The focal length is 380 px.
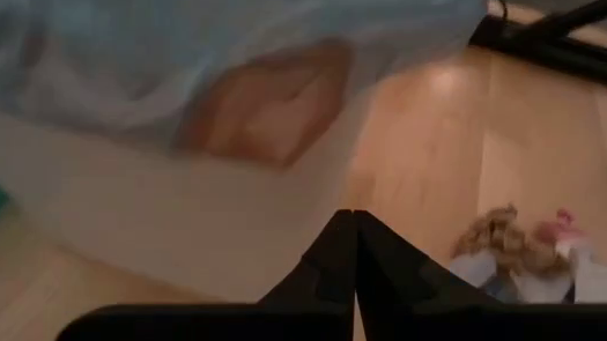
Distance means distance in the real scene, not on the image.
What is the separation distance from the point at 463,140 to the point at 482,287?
15.8cm

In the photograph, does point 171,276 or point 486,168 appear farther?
point 486,168

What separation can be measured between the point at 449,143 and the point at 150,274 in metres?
0.28

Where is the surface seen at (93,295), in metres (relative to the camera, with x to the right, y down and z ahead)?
(-0.127, 0.075, 0.232)

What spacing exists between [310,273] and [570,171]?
0.37 m

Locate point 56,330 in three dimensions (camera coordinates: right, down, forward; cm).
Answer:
(-13.9, 9.0, 21.8)

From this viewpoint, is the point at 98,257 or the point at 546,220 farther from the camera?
the point at 546,220

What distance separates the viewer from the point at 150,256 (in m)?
0.23

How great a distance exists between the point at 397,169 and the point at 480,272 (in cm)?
10.9

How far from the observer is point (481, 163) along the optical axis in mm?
338

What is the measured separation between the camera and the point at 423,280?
0.215 ft

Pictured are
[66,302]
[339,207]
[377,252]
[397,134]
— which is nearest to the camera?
[377,252]

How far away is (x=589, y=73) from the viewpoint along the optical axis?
1.489ft

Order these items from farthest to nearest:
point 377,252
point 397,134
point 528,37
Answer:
point 528,37
point 397,134
point 377,252

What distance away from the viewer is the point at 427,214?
29.4 centimetres

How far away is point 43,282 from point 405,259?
0.24 m

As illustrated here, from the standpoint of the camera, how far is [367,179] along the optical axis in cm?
31.3

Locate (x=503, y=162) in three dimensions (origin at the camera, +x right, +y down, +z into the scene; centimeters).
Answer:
(18.9, -0.8, 34.2)

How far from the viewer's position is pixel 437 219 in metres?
0.29

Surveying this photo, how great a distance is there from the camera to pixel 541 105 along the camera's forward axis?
0.41m

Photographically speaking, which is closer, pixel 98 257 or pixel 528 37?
pixel 98 257

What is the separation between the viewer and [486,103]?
40.3cm

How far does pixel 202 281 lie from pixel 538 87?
43.4 cm
